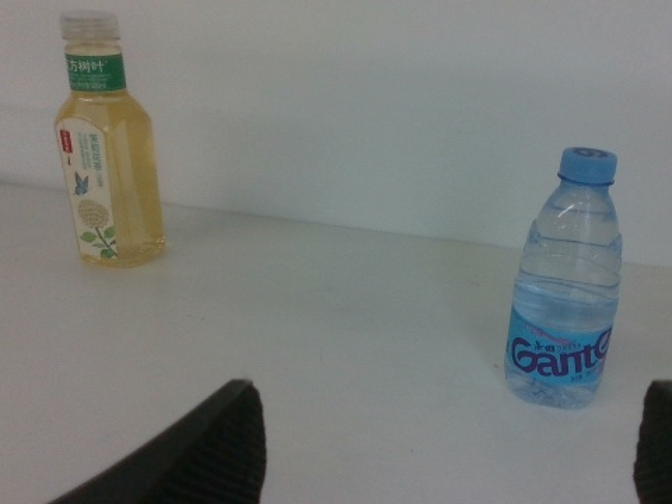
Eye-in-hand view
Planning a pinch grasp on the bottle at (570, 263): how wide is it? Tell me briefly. About 6.0 centimetres across.
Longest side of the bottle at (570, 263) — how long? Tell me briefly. Approximately 16.5 centimetres.
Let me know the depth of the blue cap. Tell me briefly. About 34.9 centimetres from the camera.
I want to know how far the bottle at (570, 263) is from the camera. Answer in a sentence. That's 37.1 centimetres.
